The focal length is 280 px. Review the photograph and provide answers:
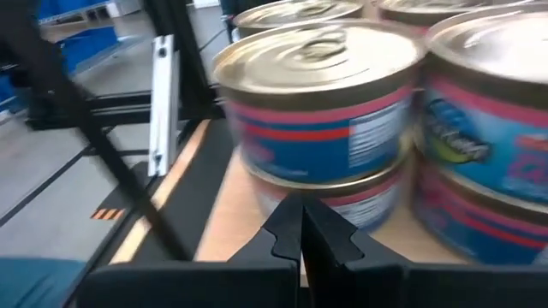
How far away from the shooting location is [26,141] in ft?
7.24

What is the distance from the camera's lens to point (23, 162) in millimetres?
1945

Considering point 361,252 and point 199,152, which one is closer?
point 361,252

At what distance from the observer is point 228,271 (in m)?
0.03

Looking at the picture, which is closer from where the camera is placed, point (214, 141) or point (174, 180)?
point (174, 180)

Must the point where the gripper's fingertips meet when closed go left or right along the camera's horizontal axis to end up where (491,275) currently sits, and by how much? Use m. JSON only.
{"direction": "right", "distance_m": 0.016}

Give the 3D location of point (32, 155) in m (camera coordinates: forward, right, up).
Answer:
(2.007, -1.758, 0.000)

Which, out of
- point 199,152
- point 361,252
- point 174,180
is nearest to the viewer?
point 361,252

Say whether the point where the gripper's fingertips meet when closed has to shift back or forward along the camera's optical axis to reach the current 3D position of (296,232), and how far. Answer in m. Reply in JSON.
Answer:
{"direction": "back", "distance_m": 0.038}

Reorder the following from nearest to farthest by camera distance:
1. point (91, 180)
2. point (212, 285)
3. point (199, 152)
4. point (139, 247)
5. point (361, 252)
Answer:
point (212, 285), point (361, 252), point (139, 247), point (199, 152), point (91, 180)

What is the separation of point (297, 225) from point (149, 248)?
0.17 m

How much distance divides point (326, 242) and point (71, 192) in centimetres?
193.0

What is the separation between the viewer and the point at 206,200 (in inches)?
9.36

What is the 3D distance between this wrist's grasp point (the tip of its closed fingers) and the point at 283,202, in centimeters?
1.8

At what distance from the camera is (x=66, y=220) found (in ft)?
4.58

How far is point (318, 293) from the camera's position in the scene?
0.254 feet

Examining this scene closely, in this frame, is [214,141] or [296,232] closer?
[296,232]

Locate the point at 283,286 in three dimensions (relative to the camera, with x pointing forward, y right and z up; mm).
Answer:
(34, 1, -16)

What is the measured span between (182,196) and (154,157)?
65mm

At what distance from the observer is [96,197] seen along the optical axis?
151.6 cm

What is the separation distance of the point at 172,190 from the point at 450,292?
248 millimetres

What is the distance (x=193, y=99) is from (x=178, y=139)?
53mm

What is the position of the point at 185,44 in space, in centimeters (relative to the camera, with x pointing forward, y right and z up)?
(31.1, -10.0, 12.4)

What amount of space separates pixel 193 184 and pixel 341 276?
0.22 metres

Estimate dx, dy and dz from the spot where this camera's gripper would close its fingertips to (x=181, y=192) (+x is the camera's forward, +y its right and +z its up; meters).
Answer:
(0.141, -0.095, -0.015)

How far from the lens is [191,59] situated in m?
0.32

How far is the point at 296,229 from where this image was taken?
0.07 m
